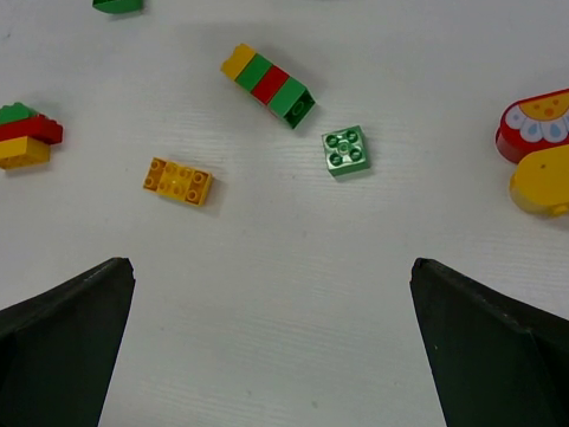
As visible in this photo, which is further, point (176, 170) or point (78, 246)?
point (78, 246)

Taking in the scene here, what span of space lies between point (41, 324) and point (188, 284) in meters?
0.322

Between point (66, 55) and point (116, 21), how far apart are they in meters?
0.070

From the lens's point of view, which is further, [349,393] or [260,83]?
[260,83]

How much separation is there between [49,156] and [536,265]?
46.7 cm

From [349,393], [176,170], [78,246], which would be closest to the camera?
[349,393]

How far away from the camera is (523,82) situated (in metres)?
0.355

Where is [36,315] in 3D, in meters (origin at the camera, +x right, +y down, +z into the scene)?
(-0.052, 0.021, 0.095)

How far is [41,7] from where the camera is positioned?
0.536 metres

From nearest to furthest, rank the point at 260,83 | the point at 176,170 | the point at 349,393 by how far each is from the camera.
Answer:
the point at 349,393 < the point at 260,83 < the point at 176,170

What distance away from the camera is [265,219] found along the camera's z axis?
400 millimetres

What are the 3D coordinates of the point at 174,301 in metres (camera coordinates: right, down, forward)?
(-0.098, 0.078, 0.413)

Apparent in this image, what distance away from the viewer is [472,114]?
1.191ft

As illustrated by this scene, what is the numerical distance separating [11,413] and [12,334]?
0.046 feet

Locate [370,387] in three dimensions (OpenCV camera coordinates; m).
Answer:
(0.064, 0.129, 0.350)

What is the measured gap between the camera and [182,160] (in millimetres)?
436

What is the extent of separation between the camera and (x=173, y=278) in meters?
0.417

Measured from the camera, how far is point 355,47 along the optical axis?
0.403m

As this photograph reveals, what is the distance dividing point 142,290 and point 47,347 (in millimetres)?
341

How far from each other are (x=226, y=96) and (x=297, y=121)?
0.078 m

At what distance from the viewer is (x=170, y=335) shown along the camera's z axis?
0.408 meters

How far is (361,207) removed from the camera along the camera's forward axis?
37.7 centimetres

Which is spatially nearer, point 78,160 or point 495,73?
point 495,73
